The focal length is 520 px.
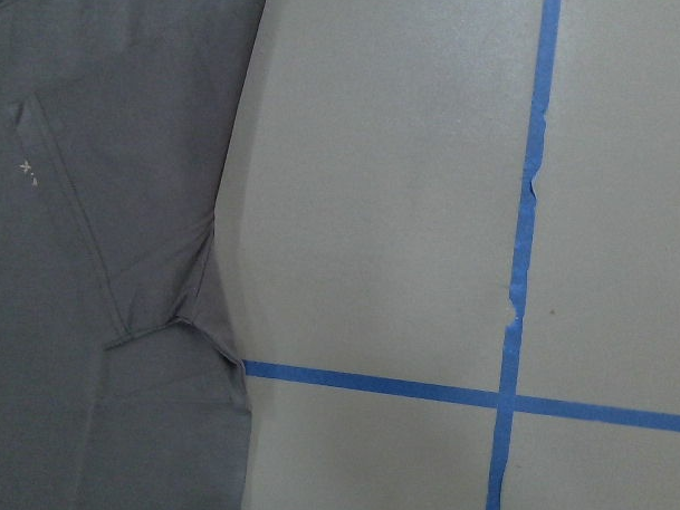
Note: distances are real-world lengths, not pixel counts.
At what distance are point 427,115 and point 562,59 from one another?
85 millimetres

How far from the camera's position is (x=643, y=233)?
0.991 ft

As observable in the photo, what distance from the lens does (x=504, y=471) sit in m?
0.311

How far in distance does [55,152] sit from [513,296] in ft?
1.015

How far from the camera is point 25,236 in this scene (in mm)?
343

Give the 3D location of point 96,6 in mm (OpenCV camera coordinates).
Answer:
(-162, -166, 340)

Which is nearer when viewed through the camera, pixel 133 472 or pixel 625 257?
pixel 625 257

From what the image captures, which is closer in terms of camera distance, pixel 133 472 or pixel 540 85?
pixel 540 85

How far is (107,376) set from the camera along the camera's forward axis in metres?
0.335

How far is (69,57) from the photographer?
0.342m

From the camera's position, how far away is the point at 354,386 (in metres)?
0.320

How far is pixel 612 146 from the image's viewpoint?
11.96 inches

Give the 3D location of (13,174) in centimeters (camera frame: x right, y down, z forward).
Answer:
(-21.9, -5.4, 34.5)

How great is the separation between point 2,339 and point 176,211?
0.487 feet

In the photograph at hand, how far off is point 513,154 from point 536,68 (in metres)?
0.053

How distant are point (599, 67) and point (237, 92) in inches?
8.67

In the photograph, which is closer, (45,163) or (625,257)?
(625,257)

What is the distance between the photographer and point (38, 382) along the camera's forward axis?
0.340m

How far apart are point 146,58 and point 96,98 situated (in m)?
0.043

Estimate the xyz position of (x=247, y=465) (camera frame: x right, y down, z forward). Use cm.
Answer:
(-5.9, 13.4, 32.8)

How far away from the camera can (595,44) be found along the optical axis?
304 mm
